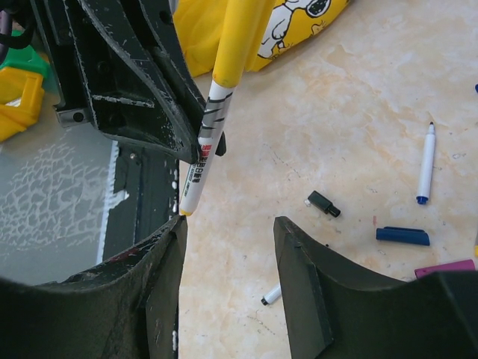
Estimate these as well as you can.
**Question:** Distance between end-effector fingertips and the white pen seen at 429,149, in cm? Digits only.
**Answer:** 23.1

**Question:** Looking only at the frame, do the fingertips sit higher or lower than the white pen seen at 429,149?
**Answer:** lower

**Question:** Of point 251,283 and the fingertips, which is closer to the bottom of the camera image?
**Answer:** point 251,283

